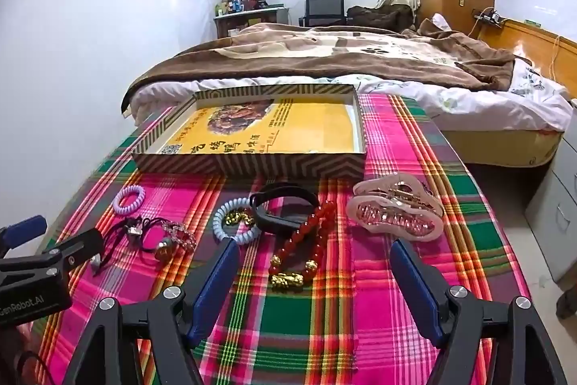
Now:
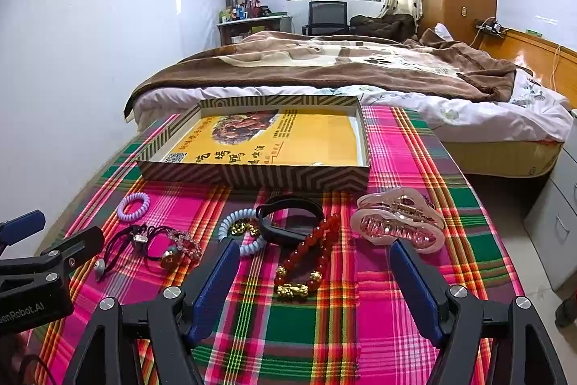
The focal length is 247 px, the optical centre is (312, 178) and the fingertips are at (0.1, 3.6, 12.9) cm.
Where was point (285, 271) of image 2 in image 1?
[280, 261]
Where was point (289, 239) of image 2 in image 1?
[284, 227]
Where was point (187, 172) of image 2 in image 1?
[182, 163]
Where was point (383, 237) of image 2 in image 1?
[380, 224]
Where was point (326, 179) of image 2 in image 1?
[322, 167]
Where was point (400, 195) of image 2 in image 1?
[397, 181]
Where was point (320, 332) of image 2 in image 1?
[315, 323]
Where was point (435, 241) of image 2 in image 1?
[434, 229]
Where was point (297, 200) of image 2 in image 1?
[292, 188]
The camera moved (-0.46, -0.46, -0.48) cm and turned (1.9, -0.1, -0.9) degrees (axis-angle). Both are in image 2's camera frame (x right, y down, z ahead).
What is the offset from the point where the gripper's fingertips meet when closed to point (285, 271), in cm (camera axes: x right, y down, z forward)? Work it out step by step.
Same point in image 1: (280, 261)
Lens distortion: small
Corrected for the turn = (280, 261) rotated by (-1.9, 0.1, 0.9) degrees = (279, 270)
Shift in x = 279 - 285 = -6 px, too small to triangulate
Estimated depth ≈ 19.7 cm
Right of the camera ≈ -2.3 cm
Down from the camera ≈ 7.9 cm
Offset = (right, down, depth) - fingertips = (-2.3, 7.9, 19.7) - (0.1, 3.6, 12.9) = (-2.4, 4.3, 6.8) cm
Between the fingers? no
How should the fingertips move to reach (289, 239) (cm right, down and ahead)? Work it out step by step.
Same point in image 1: (284, 227)
Lens distortion: small
Corrected for the turn = (284, 227) rotated by (-1.9, 0.1, 0.9) degrees = (283, 235)
Shift in x = 283 - 289 = -6 px, too small to triangulate
Estimated depth ≈ 21.2 cm
Right of the camera = (x - centre x) * depth / focal length = (289 - 312) * 21.2 / 247 = -2.0 cm
Down from the camera = (y - centre y) * depth / focal length = (239 - 178) * 21.2 / 247 = 5.2 cm
Offset = (right, down, depth) - fingertips = (-2.0, 5.2, 21.2) - (0.1, 3.6, 12.9) = (-2.1, 1.6, 8.3) cm
Between the fingers? no
